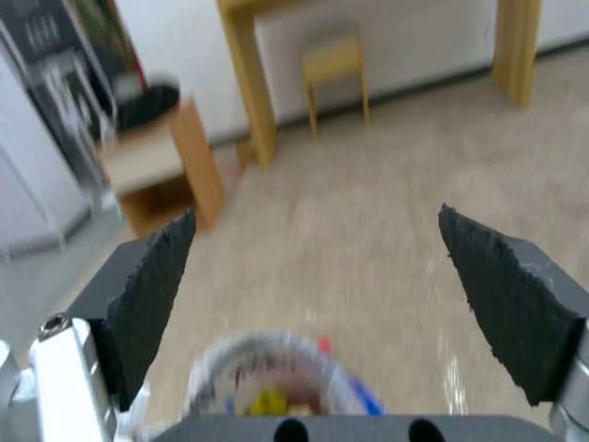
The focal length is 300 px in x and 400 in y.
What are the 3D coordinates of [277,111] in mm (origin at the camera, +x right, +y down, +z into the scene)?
(-134, -595, 2154)

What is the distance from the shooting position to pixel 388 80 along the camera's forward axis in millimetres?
1933

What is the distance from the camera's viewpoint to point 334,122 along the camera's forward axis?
79.32 inches

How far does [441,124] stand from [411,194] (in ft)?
1.728

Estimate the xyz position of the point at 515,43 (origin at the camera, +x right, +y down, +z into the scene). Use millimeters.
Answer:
(1041, -633, 1405)

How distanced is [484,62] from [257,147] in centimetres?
141.9

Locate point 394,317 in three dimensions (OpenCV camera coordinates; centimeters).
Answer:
(30.0, 21.8, 90.2)

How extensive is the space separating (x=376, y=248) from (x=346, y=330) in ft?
0.983

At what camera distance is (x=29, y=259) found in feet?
6.511

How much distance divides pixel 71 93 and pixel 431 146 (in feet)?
8.129

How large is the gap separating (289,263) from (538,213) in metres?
0.880

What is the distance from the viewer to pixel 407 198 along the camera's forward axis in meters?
1.259

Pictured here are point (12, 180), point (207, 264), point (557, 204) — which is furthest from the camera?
point (12, 180)

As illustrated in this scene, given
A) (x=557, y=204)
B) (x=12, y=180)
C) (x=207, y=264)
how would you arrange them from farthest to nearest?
(x=12, y=180) → (x=207, y=264) → (x=557, y=204)

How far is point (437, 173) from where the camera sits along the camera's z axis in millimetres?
1312

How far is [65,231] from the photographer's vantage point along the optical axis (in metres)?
2.002

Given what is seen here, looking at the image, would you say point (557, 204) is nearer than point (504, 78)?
Yes

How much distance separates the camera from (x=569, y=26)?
5.408 ft

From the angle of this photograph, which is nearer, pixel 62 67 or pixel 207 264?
pixel 207 264

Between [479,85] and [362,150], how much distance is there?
790mm

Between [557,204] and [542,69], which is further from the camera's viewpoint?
[542,69]

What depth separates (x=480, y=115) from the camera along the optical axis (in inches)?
60.32

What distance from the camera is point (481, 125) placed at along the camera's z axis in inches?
57.47
